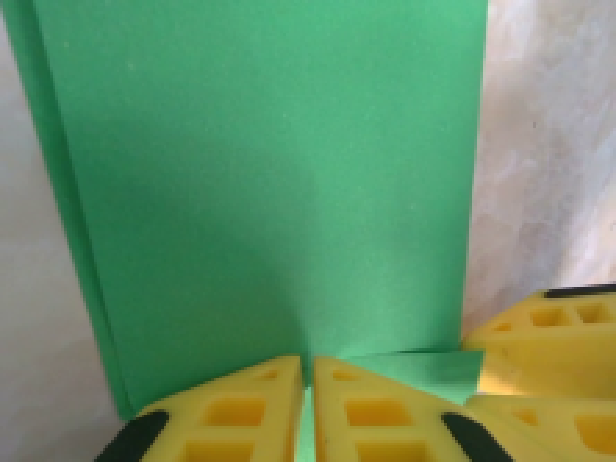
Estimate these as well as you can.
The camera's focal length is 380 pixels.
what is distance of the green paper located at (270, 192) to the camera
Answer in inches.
3.0 in.
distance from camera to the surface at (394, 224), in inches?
3.9 in.
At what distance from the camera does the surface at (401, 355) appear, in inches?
4.4 in.
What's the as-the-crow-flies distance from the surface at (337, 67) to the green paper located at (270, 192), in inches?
1.1 in.
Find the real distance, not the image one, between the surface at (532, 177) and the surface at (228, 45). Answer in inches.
4.7 in.
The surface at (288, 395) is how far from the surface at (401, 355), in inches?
2.1 in.
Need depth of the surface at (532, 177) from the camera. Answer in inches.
5.3 in.
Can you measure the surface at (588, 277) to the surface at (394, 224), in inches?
6.3 in.
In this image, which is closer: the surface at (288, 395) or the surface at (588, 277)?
The surface at (288, 395).
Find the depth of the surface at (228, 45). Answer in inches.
2.5 in.
